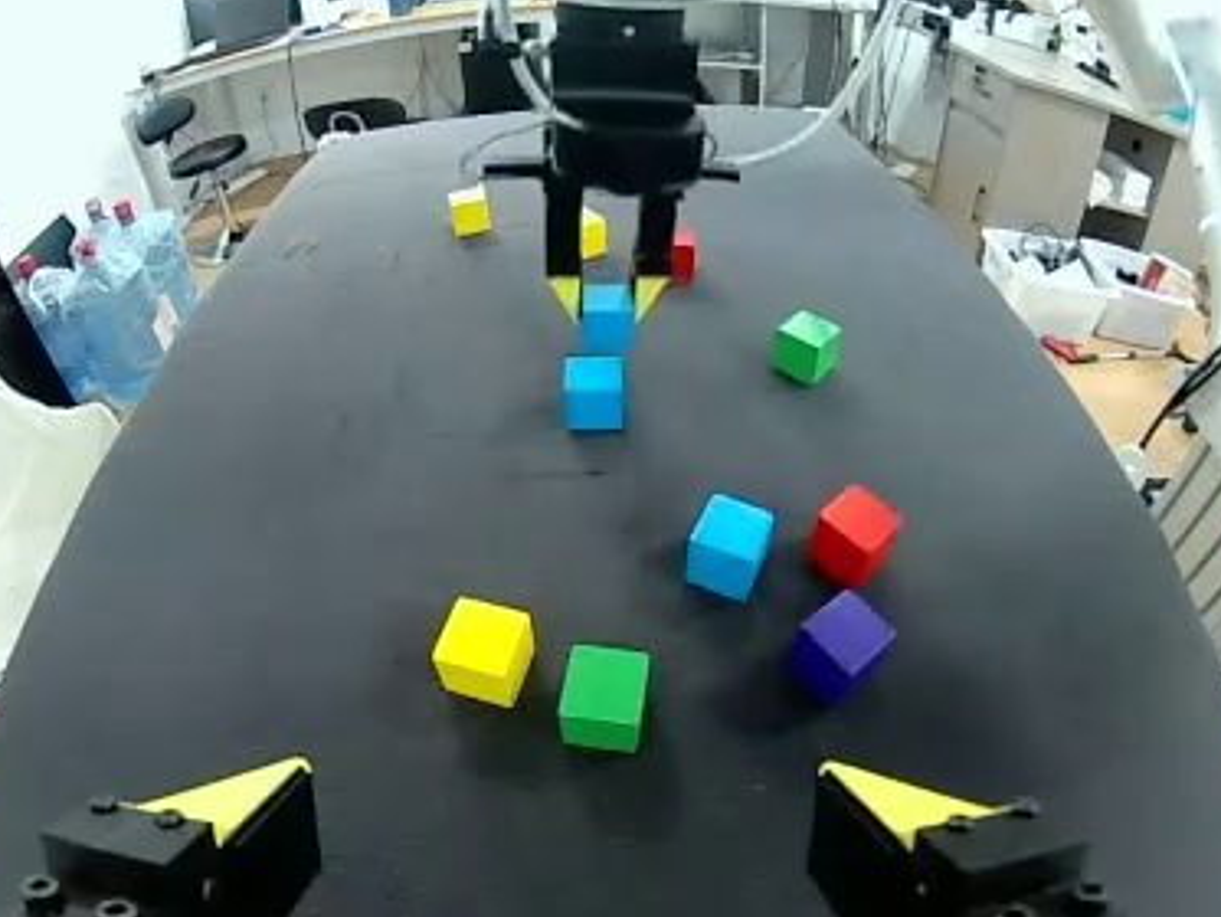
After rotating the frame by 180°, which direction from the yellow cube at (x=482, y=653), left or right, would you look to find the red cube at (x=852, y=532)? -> left
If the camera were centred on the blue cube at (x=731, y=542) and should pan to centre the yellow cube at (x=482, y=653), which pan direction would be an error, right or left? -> right
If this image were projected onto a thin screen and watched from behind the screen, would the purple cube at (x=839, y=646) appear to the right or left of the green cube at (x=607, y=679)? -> left
